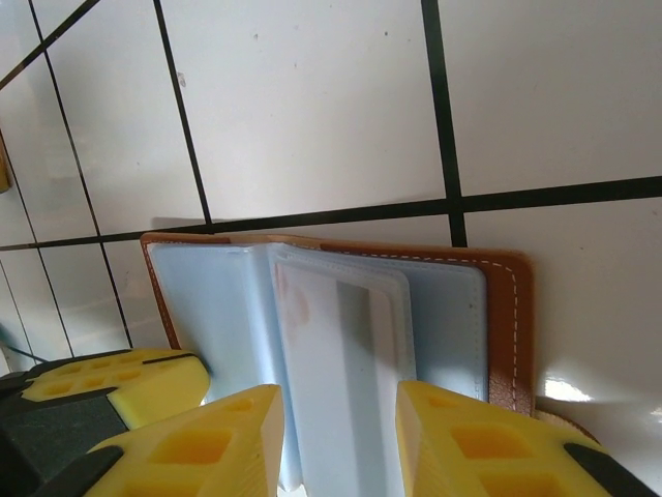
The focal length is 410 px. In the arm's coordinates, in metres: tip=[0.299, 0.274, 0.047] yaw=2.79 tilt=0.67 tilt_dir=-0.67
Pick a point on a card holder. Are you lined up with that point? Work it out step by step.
Card holder: pixel (506, 312)
Going straight down, the gripper lands at: (381, 367)
Error right in the picture ≈ 0.027 m
Error up in the picture ≈ 0.019 m
Picture right, in the arm's axes = (cos(yaw), sin(yaw)) = (cos(2.79), sin(2.79)) = (-0.939, 0.344)
Picture up, in the arm's axes = (-sin(yaw), cos(yaw)) = (-0.344, -0.939)
Move = error right × picture right + error up × picture up = 0.027 × (-0.939, 0.344) + 0.019 × (-0.344, -0.939) = (-0.032, -0.009) m
Target = tip + move = (0.299, 0.274) + (-0.032, -0.009) = (0.267, 0.265) m
Length of the move = √((-0.032)² + (-0.009)²) = 0.033 m
Lined up (within 0.02 m)? 0.033 ≥ 0.02, so no
